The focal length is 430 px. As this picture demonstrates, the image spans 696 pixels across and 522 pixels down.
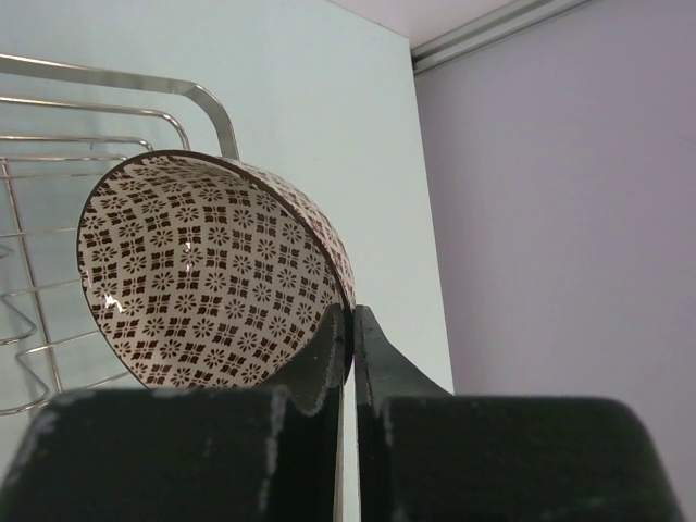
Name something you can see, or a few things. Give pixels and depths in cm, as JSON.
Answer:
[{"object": "small round bowl", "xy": [207, 272], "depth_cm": 18.8}]

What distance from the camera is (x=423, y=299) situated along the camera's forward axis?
1.707ft

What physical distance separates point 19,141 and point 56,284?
0.082 m

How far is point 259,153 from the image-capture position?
1.165 feet

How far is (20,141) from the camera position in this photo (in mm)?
236

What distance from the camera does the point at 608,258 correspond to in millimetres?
517

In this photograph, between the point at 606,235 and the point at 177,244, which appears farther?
the point at 606,235

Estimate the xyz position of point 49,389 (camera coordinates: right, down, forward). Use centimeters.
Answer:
(-17.0, 7.1, 23.6)

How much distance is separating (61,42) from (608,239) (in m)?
0.563

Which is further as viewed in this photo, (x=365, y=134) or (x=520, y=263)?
(x=520, y=263)

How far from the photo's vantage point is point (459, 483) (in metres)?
0.030

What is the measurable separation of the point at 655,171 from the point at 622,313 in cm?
17.1

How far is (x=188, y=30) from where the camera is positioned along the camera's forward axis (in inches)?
12.40

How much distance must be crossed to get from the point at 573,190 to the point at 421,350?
0.914 ft

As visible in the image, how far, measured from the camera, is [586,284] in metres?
0.537

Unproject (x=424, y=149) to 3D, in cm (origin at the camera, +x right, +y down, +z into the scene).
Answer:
(11.2, -17.7, 66.1)

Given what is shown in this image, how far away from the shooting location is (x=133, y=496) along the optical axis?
0.030 m
